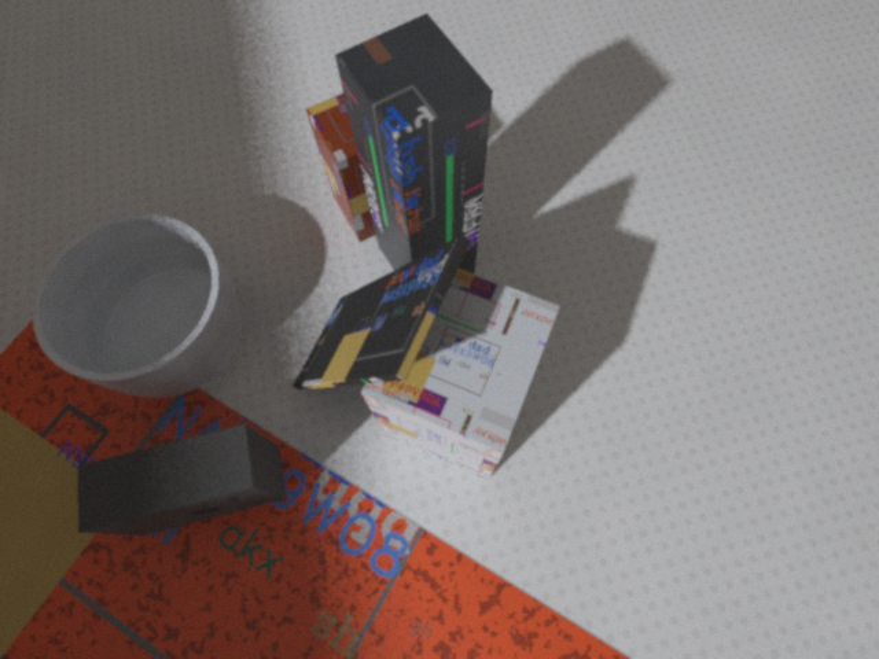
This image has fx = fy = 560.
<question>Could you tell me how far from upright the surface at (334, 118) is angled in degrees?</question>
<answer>Around 90°</answer>
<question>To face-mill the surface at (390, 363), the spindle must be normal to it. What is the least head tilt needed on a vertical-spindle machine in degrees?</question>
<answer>Around 58°</answer>
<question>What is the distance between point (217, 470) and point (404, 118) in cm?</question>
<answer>Around 17 cm</answer>
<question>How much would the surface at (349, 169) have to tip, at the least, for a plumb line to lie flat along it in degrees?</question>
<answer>Around 0°</answer>
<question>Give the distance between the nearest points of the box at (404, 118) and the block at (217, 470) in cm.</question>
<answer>Around 12 cm</answer>
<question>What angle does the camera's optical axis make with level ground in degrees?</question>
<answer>Around 68°</answer>
